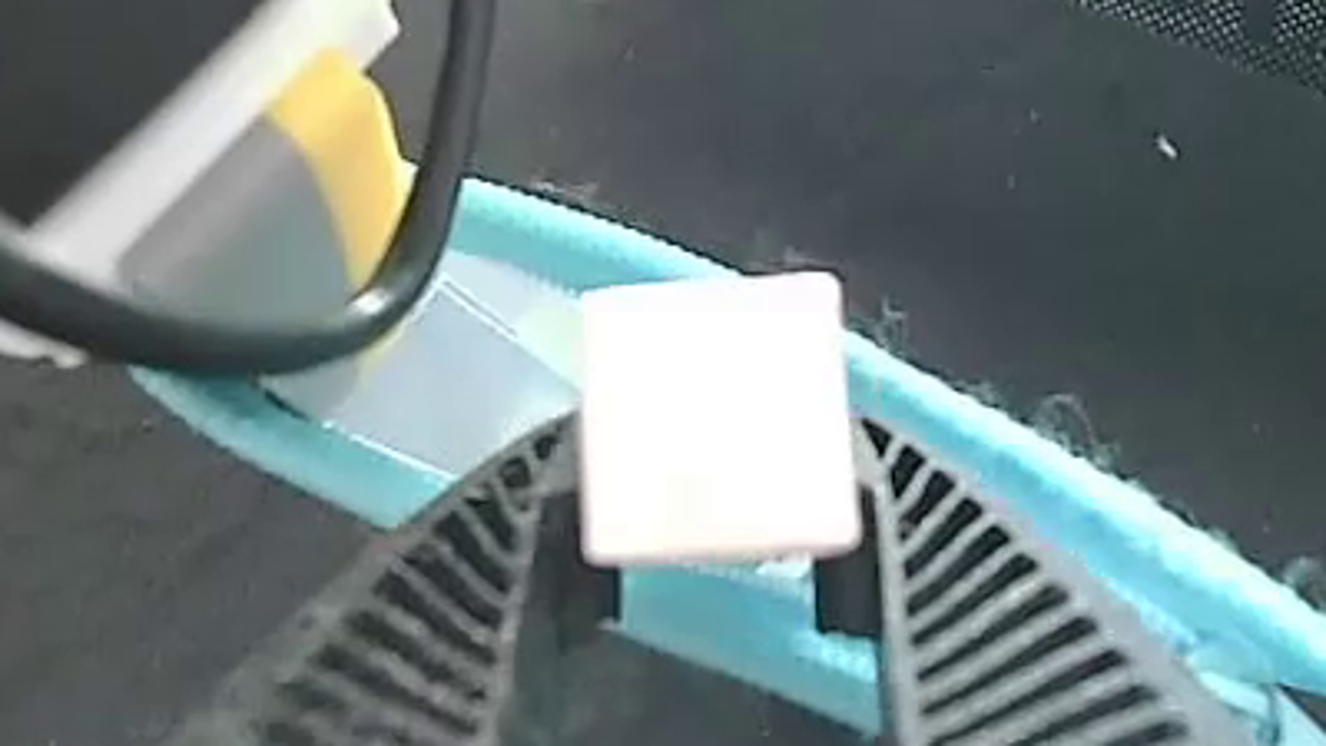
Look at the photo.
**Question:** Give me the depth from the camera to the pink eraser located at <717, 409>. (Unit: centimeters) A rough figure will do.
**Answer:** 12cm

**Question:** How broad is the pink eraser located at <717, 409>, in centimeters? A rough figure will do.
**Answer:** 2cm

